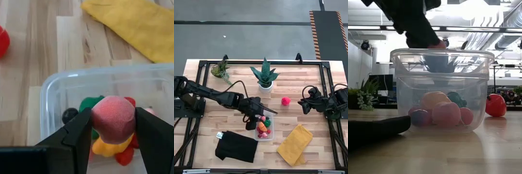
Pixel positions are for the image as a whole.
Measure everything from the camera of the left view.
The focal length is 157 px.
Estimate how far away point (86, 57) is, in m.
0.272
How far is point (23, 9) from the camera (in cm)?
29.2
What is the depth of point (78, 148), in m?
0.063
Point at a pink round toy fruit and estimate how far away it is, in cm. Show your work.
Location: (113, 119)
Edges: (113, 95), (113, 143)
Apparent size = 143 − 95 = 48 px
True size ≈ 3.1 cm
Depth = focal length × true size ÷ apparent size = 157 × 3.1 ÷ 48 = 10.1 cm
